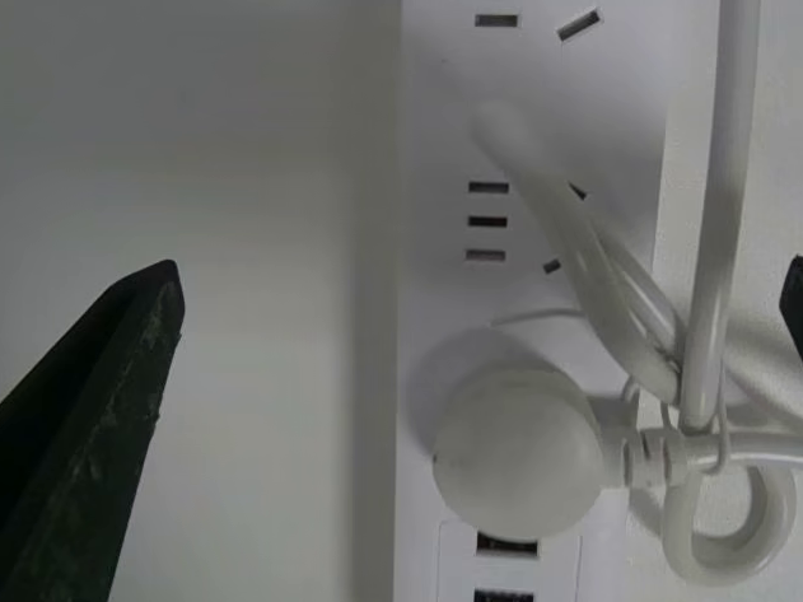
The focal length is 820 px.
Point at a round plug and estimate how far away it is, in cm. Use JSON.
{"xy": [514, 453], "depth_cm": 15.5}
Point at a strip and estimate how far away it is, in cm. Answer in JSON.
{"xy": [530, 136], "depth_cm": 14.7}
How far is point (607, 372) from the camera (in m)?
0.155
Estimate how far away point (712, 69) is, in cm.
17.4
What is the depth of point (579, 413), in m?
0.152
